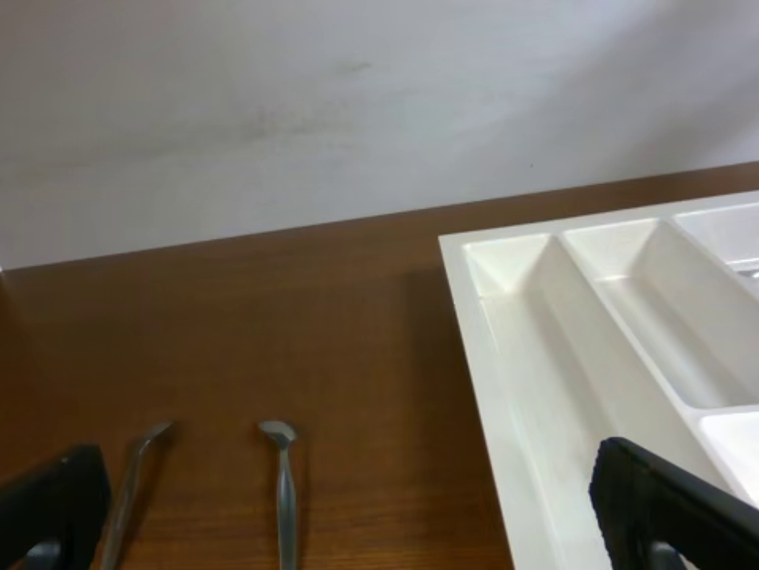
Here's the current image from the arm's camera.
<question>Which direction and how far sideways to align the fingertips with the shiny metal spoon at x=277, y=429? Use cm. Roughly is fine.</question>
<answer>left 5 cm</answer>
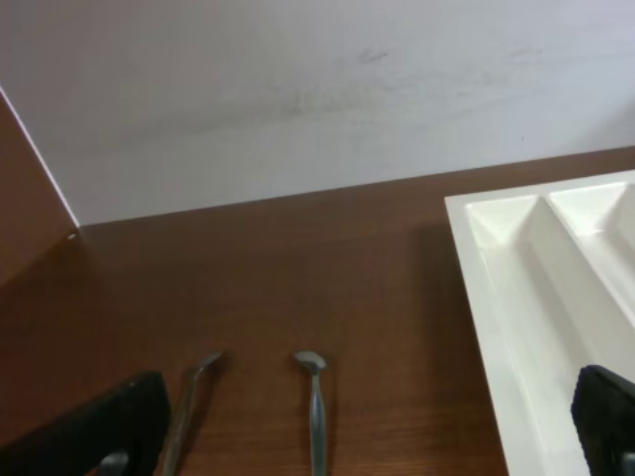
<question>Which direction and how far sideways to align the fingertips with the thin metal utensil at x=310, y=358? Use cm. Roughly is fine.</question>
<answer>left 5 cm</answer>
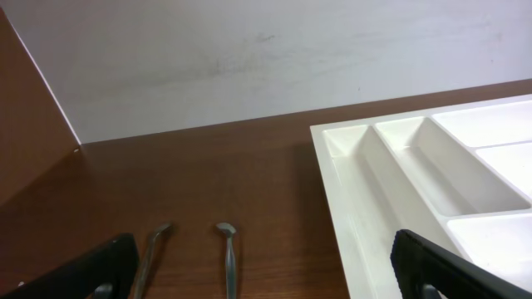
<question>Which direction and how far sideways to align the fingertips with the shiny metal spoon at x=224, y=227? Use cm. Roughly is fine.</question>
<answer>left 5 cm</answer>
